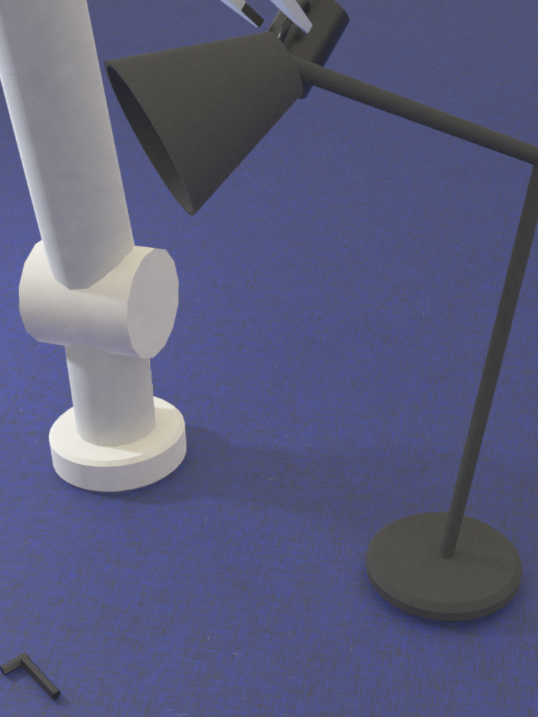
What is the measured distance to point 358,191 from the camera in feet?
5.399

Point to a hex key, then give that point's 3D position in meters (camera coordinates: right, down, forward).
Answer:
(33, 672), at (-0.170, 0.226, 0.737)

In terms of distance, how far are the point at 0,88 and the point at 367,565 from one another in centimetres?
185.5

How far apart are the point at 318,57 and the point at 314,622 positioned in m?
0.720

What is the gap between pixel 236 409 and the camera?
1.063 meters

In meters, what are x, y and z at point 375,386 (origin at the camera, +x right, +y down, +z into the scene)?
(0.113, 0.030, 1.096)

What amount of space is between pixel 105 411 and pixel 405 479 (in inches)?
11.06

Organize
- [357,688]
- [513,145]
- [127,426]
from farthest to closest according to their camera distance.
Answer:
[127,426], [357,688], [513,145]

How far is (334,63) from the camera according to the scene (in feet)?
8.079

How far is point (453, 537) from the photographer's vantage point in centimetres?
80.7

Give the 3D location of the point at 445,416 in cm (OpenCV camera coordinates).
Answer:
(17.8, 5.9, 103.6)

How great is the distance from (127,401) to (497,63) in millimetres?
1777

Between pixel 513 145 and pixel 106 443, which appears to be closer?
pixel 513 145

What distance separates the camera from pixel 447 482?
93.6 cm

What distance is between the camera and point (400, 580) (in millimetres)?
795

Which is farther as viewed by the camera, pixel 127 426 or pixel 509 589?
pixel 127 426

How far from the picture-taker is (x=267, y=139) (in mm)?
1918

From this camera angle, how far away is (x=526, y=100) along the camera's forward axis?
210.3 centimetres
